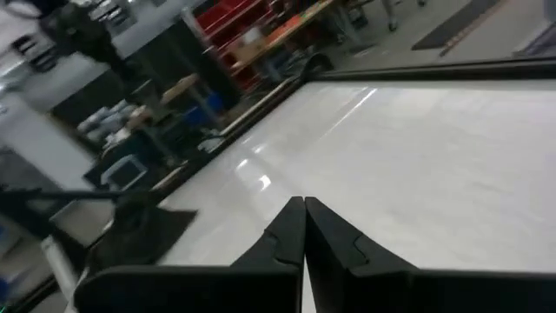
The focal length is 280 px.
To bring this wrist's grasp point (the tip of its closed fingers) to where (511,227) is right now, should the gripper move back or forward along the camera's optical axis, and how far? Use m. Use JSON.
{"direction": "forward", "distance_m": 0.094}

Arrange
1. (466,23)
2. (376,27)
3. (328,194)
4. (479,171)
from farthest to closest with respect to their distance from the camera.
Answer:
(376,27) > (466,23) > (328,194) > (479,171)

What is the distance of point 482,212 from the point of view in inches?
8.88

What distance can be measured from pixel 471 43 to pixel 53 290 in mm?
2345

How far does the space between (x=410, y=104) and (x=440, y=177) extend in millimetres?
171

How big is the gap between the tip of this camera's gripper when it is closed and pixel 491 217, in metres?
0.19

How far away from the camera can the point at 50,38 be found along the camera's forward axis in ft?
1.51

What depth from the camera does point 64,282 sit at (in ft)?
1.78

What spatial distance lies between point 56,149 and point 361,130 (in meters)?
4.26

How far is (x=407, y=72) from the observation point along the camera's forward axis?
0.48m

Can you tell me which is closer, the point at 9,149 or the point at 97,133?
the point at 97,133

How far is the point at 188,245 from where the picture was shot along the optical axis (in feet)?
1.57

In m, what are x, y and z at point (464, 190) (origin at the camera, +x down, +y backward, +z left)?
(0.030, -0.254, -0.170)

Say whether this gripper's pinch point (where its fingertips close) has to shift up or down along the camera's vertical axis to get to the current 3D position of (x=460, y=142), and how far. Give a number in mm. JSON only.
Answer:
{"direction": "up", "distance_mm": 35}

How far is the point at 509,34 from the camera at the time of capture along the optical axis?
1628 millimetres

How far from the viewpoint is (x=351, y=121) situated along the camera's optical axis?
48.4cm

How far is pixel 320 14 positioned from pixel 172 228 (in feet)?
9.74

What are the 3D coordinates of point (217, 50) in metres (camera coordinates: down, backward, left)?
(-1.123, -2.948, 0.644)

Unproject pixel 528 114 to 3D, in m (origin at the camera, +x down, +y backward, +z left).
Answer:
(-0.043, -0.274, -0.247)

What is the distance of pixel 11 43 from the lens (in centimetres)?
46.0

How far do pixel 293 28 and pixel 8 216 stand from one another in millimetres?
2840

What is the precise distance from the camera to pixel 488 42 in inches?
66.48

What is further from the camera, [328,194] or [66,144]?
[66,144]

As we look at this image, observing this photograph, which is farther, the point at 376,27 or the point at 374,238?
the point at 376,27

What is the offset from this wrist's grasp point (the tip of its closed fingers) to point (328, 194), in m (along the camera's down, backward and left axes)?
(0.029, -0.256, -0.055)

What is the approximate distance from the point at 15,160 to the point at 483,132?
4640 mm

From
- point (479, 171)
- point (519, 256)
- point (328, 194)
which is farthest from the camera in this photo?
point (328, 194)
